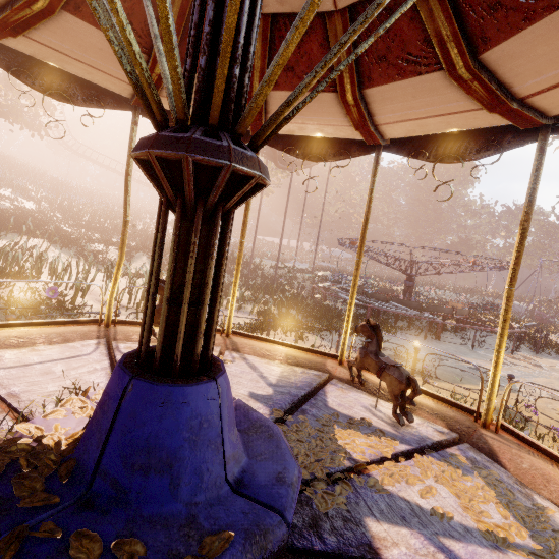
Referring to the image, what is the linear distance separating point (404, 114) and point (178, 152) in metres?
3.21

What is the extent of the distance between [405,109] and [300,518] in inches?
153

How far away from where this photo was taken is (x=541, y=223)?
63.3 m

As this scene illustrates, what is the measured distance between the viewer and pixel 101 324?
16.6 feet

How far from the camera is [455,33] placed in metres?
2.52

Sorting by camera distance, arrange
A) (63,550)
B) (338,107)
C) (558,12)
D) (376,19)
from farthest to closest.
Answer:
(338,107)
(376,19)
(558,12)
(63,550)

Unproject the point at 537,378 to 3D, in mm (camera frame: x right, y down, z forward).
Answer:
(8730, 3314, 11868)

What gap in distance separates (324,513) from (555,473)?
242 centimetres

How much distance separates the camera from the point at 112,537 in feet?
4.31

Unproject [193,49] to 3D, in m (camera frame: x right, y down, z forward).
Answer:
(-0.43, -1.16, 1.55)

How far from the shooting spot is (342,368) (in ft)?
16.7

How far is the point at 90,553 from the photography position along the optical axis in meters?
1.22

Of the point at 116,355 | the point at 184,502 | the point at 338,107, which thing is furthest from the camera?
the point at 116,355

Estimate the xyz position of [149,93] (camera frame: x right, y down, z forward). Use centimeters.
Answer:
(-61, -87, 144)

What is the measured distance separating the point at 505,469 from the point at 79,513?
12.2 ft

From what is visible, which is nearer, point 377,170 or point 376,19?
point 376,19

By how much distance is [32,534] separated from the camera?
1.23 meters

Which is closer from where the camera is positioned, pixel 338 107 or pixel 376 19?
pixel 376 19

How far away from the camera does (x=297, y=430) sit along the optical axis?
3303 millimetres

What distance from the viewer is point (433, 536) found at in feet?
7.76

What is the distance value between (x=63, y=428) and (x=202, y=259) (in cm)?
129

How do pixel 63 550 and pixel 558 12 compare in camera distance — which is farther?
pixel 558 12

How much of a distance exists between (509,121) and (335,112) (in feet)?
5.92
